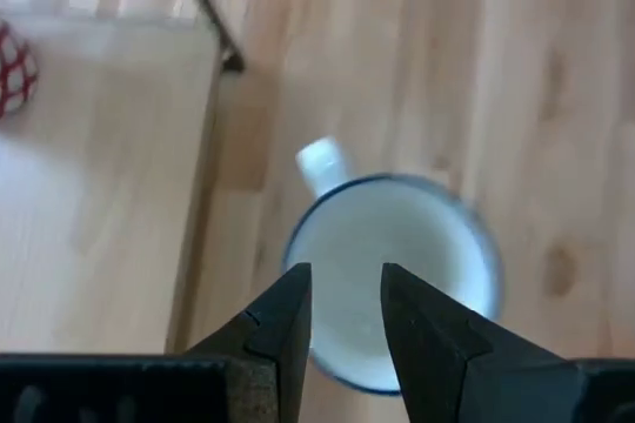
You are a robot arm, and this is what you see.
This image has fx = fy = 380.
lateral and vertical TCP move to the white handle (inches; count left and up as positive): 0.3, 0.8
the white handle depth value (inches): 6.7
